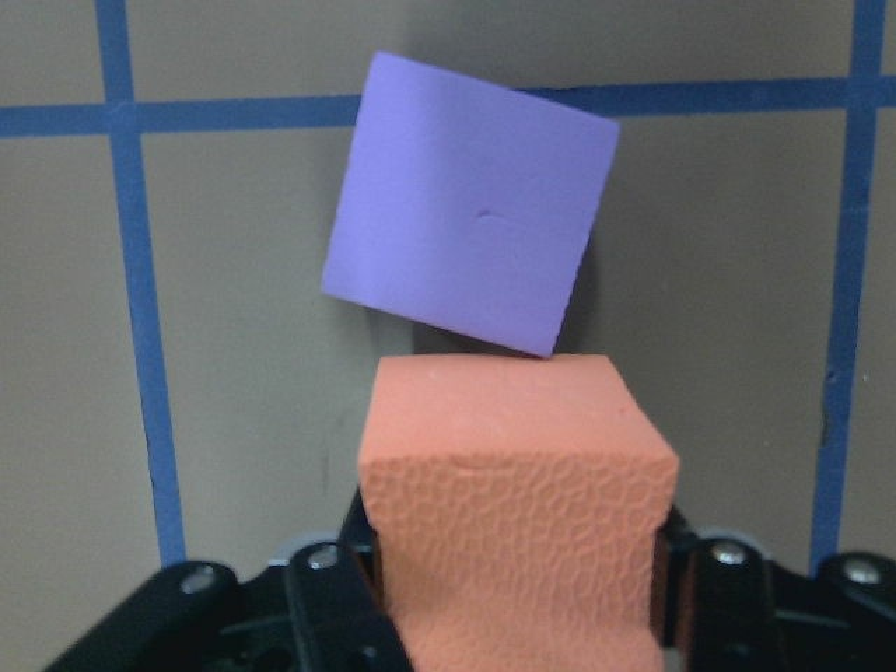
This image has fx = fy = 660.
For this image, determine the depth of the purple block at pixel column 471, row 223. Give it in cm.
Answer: Maybe 15.5 centimeters.
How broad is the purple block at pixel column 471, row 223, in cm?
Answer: I'd estimate 5.9 centimeters.
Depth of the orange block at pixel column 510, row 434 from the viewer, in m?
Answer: 0.125 meters or so.
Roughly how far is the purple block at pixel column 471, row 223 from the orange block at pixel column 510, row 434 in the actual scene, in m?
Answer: That's roughly 0.055 meters.
